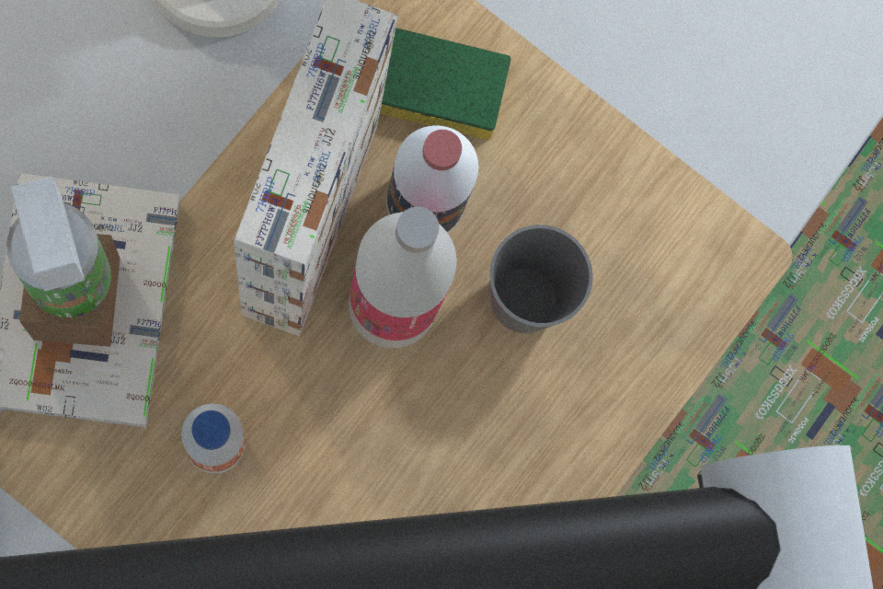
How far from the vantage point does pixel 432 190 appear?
4.998 ft

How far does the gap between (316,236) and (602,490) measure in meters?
0.411

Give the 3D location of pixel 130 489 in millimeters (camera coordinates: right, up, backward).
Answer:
(-260, -162, -1603)

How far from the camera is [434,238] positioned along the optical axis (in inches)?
53.36

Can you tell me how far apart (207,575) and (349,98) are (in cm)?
56.8

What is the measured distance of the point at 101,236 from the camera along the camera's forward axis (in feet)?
5.016

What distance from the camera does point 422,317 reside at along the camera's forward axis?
1.513 meters

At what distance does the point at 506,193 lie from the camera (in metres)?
1.677

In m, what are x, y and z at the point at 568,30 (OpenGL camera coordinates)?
(0.113, 0.235, -1.710)

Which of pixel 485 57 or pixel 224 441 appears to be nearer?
pixel 224 441

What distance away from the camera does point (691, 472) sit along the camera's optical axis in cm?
246.3

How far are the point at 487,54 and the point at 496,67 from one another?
1.4 centimetres

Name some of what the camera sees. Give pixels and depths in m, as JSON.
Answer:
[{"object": "box", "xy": [313, 164], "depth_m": 1.357}]

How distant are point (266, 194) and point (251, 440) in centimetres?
33.3

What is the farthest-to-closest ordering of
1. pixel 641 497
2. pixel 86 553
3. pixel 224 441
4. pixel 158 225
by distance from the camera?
pixel 158 225, pixel 224 441, pixel 641 497, pixel 86 553

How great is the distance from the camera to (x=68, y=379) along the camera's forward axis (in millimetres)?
1597

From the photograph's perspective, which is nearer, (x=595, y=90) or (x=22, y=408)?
(x=22, y=408)

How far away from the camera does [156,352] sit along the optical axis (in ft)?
5.331
